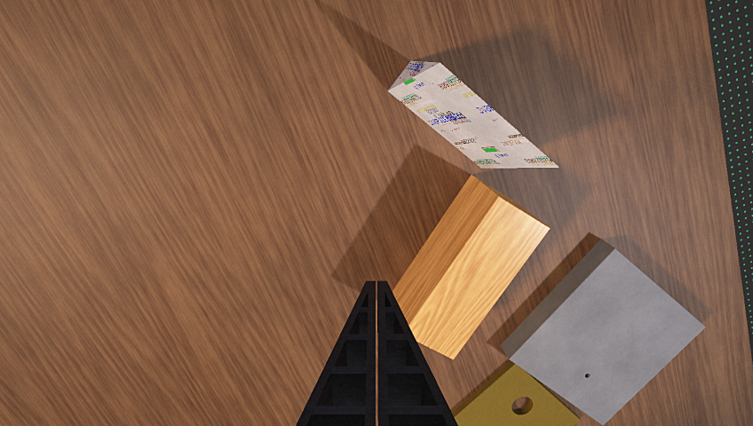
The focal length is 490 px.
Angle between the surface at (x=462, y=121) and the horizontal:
74°
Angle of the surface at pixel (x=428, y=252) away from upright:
0°
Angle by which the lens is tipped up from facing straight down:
19°
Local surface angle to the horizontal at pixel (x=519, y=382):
0°
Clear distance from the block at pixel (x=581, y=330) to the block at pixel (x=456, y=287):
0.083m
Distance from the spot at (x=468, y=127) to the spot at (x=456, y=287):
0.133m
